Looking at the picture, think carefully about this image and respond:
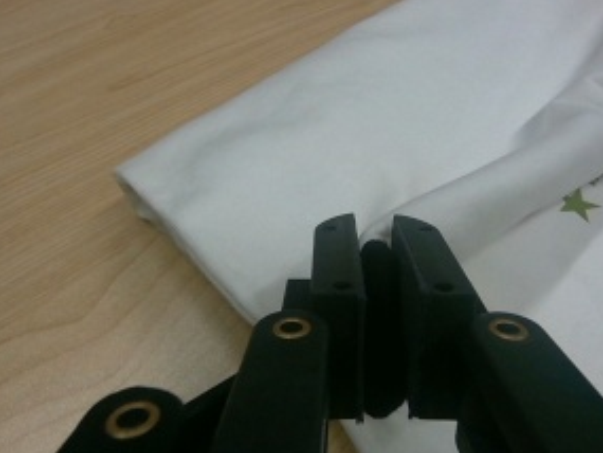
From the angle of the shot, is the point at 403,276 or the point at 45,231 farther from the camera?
the point at 45,231

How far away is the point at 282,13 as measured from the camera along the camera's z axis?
28.1 centimetres

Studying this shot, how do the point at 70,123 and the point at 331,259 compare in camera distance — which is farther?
the point at 70,123

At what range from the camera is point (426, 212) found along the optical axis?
14.7cm

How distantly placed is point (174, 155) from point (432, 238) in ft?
0.416

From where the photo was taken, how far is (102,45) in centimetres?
26.0

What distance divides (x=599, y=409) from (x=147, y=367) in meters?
0.129

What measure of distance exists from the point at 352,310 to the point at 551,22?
22.6 centimetres

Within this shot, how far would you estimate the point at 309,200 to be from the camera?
174 millimetres

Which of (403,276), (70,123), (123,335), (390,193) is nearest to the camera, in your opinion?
(403,276)

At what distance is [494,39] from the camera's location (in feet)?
0.740

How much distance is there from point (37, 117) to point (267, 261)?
148mm

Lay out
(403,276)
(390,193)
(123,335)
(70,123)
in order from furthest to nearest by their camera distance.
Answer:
(70,123) → (390,193) → (123,335) → (403,276)

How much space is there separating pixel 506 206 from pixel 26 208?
18.6cm

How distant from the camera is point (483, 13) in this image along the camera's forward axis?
23.5 cm

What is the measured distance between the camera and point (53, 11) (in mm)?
285

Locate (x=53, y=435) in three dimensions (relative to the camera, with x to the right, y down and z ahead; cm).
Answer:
(-7.1, 6.0, 13.7)

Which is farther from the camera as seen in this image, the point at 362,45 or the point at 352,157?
the point at 362,45

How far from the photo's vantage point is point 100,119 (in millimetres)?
221

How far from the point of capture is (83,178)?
19.8cm

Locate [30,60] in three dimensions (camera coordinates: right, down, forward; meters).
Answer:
(-0.146, -0.090, 0.252)

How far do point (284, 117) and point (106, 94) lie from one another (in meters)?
0.099

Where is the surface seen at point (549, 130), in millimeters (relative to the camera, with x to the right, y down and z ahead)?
(99, -38, 176)
